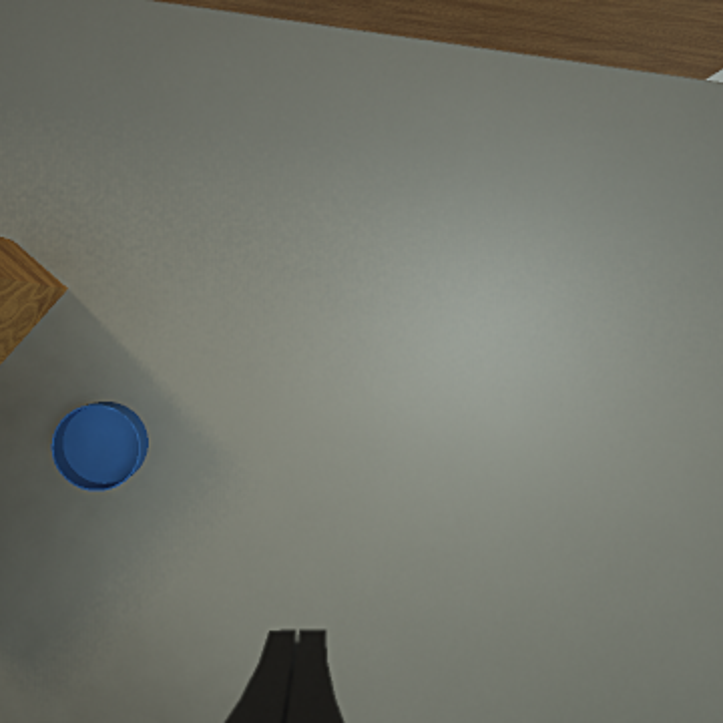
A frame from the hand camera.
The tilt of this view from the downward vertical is 6°.
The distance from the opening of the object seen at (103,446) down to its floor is 1.7 centimetres.
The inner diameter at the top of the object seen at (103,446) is 6.4 centimetres.
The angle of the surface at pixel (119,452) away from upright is 90°.
